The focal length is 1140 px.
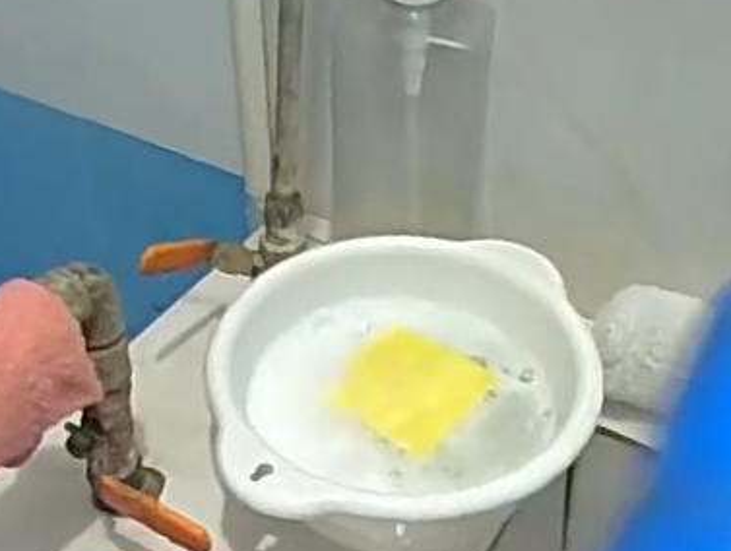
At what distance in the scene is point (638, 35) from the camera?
624 millimetres

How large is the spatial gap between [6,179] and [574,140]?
103.5cm

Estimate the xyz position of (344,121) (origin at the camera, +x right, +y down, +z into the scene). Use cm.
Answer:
(-1.3, -9.6, 71.6)

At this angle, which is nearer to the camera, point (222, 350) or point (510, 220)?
point (222, 350)

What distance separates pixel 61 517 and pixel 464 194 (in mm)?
308

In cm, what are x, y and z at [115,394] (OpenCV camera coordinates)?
(-12.6, 6.0, 57.9)

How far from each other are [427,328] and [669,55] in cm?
20.6

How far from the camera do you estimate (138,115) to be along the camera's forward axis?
4.584 ft

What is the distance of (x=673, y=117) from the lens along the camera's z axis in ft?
2.084

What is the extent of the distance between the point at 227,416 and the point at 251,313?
8.4cm

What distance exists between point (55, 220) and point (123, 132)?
0.654ft

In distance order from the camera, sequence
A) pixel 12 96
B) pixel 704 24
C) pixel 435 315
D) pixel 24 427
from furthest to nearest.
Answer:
pixel 12 96 > pixel 435 315 > pixel 704 24 > pixel 24 427

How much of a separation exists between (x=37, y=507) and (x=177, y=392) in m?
0.110

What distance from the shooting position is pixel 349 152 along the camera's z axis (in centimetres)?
72.3

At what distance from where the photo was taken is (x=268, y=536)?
61.3 centimetres

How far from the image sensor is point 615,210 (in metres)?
0.681

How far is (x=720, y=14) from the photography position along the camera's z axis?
1.955 ft

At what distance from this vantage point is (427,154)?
0.697 meters

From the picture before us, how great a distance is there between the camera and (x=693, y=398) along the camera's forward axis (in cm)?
23.4

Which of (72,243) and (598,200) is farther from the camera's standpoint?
(72,243)

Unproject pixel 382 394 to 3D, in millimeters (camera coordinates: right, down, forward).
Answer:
(10, 66, 634)

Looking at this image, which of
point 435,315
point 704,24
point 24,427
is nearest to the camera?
point 24,427

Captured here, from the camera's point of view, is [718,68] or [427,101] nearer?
[718,68]
